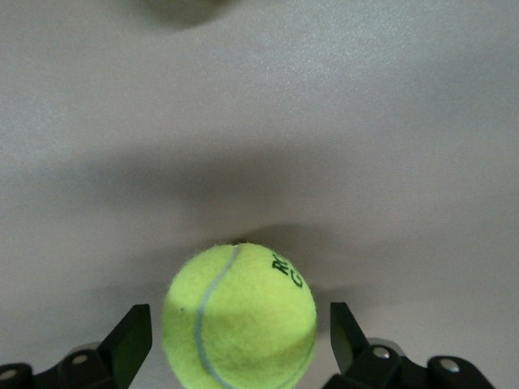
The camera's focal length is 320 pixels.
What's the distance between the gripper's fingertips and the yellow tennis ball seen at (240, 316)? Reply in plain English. Approximately 5.1 centimeters.
